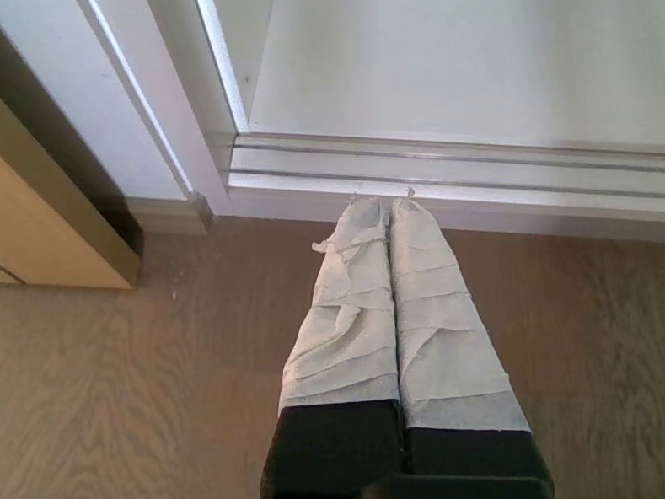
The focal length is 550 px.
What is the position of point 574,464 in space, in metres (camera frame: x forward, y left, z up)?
(0.623, -0.276, -0.245)

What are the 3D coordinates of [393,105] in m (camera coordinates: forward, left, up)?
(0.752, -0.084, 0.197)

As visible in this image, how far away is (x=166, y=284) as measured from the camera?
0.717 meters

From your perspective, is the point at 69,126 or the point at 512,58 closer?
the point at 69,126

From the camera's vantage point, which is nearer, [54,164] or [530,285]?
[54,164]

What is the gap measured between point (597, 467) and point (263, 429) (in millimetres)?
382

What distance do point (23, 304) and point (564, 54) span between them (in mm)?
817

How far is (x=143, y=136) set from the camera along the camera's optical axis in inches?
22.27

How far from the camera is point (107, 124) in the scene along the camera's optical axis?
1.810ft

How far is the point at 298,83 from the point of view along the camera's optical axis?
0.773 m

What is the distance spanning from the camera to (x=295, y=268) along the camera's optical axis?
0.725 m

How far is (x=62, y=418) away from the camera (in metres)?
0.643

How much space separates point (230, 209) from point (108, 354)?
0.241 m

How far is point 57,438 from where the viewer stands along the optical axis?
0.634 m

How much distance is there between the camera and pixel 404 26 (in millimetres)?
812

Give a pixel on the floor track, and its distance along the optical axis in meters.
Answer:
(505, 173), 0.704 meters

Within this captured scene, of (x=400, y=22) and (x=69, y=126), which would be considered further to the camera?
(x=400, y=22)
